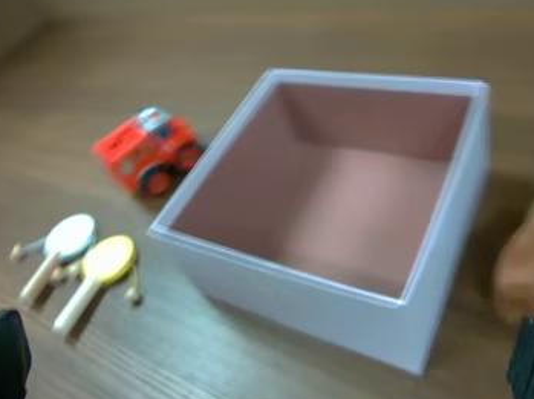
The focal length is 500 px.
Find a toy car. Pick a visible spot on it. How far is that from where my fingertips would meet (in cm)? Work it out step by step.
Where the fingertips would meet: pixel (277, 336), depth ≈ 9.5 cm
Toy car: pixel (149, 150), depth ≈ 49.8 cm
Forward = object depth - fingertip depth = 49.8 - 9.5 = 40.3 cm
Right of the fingertips ≈ -12.9 cm
Down from the fingertips ≈ -3.8 cm
Total distance = √(forward² + right² + down²) = √(40.3² + (-12.9)² + (-3.8)²) = 42.5 cm
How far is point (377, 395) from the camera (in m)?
0.320
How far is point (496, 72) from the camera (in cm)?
50.8
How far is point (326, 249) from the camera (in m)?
0.411
